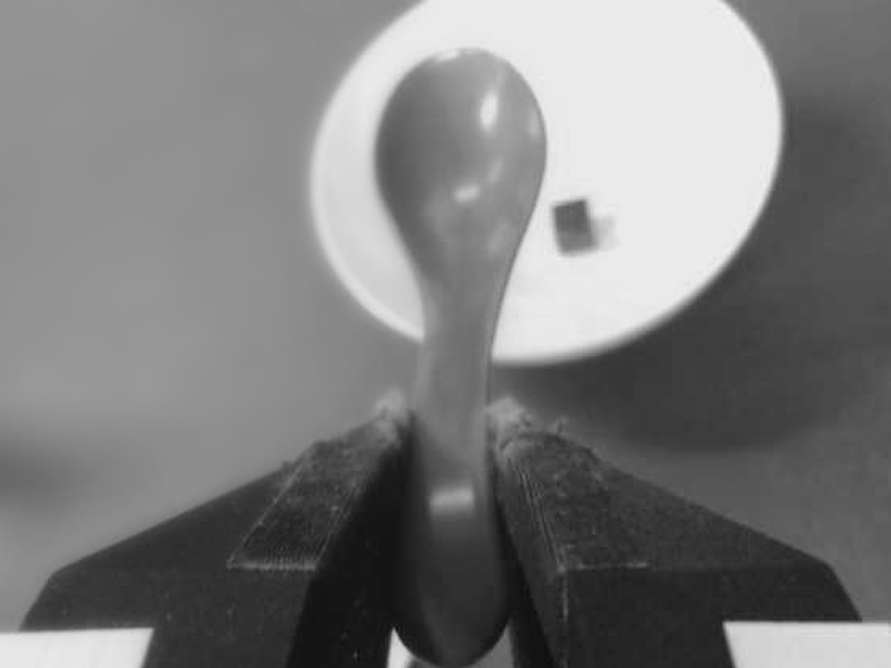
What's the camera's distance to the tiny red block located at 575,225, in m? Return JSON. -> {"value_m": 0.375}
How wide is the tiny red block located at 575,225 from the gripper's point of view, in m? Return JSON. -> {"value_m": 0.014}
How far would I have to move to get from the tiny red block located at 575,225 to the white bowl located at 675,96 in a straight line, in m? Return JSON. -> {"value_m": 0.057}
